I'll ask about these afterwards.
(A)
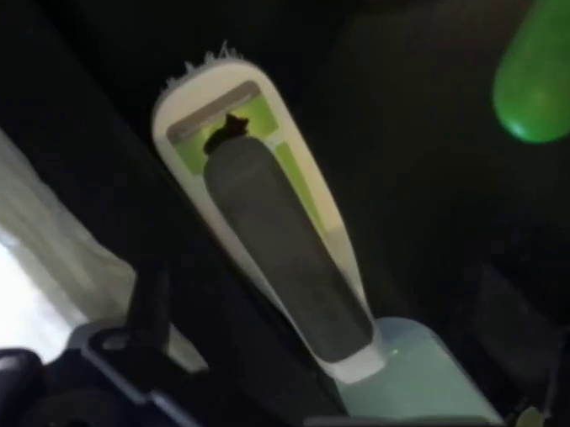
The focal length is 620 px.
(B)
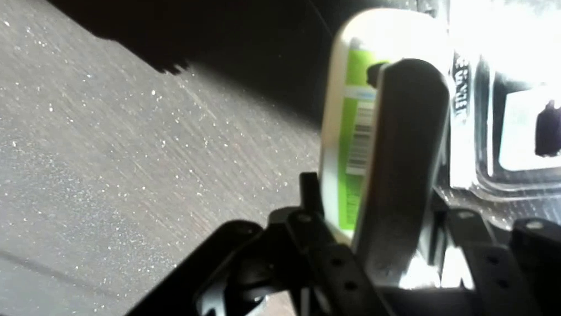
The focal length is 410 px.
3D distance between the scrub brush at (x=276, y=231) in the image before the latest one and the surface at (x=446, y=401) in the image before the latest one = 3.9 in
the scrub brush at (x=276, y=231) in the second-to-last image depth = 6.8 in
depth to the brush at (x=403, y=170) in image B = 5.0 in
